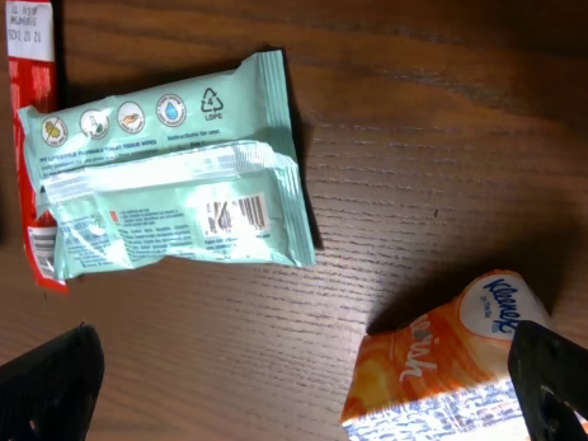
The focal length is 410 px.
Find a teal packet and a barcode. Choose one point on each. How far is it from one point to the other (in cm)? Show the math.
Teal packet: at (205, 203), depth ≈ 16.9 cm
Barcode: at (239, 214), depth ≈ 16.7 cm
Difference in the image plane ≈ 1.5 cm
Depth difference = 16.9 − 16.7 = 0.2 cm
Distance = √(difference in the image plane² + depth difference²) = √(1.5² + 0.2²) = 1.5 cm
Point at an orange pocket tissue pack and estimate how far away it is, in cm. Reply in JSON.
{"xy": [431, 392], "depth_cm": 12.4}
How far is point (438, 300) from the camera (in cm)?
16.8
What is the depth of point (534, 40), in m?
0.13
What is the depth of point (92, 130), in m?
0.17
